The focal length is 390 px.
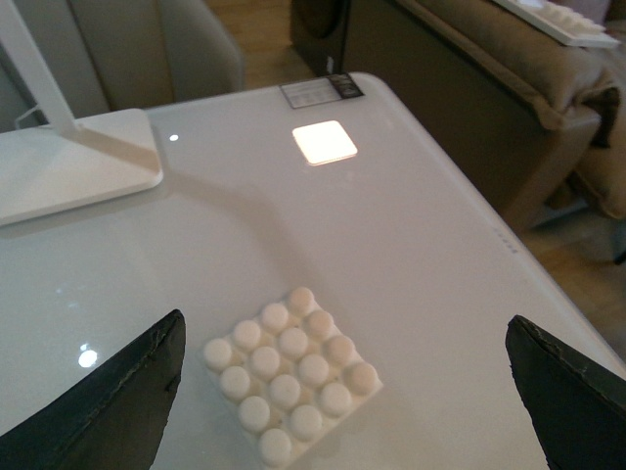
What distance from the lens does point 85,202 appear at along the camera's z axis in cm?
49.4

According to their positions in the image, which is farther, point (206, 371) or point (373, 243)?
point (373, 243)

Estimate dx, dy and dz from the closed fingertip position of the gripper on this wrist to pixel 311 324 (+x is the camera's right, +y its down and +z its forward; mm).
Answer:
(-10, 64, 296)

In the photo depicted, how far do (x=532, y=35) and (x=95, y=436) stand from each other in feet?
4.115

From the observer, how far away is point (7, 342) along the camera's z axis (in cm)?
39.4

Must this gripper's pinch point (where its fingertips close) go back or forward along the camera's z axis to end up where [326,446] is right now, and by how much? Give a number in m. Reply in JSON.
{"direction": "forward", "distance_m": 0.247}

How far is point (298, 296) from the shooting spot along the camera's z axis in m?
0.418

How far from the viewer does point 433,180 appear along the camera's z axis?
582 millimetres

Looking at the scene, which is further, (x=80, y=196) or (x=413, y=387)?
(x=80, y=196)

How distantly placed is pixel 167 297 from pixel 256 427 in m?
0.178

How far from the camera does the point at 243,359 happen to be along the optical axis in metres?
0.377

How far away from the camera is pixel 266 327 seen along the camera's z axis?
396 mm

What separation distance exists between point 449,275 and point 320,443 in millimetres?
249

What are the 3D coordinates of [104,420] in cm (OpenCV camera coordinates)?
(-3.6, 3.1, 6.7)

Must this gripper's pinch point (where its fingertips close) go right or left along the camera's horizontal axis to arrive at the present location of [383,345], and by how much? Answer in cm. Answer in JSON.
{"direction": "right", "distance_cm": 6.7}

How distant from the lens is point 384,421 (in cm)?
36.5

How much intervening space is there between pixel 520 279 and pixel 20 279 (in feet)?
1.947

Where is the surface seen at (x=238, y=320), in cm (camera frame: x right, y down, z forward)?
(-8.0, 8.7, 41.8)

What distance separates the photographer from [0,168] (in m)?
0.506

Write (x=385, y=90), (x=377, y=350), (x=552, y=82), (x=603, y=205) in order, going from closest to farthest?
(x=377, y=350)
(x=385, y=90)
(x=552, y=82)
(x=603, y=205)

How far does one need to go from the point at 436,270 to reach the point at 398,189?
0.142 metres

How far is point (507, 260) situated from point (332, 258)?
0.750 feet

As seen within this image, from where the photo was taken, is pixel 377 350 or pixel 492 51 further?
pixel 492 51

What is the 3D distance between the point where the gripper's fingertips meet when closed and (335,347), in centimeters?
29.5

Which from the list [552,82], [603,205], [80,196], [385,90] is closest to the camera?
[80,196]

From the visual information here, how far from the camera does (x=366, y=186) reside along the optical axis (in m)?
0.562

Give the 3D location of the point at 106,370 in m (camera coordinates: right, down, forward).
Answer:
(-0.041, 0.026, 0.076)
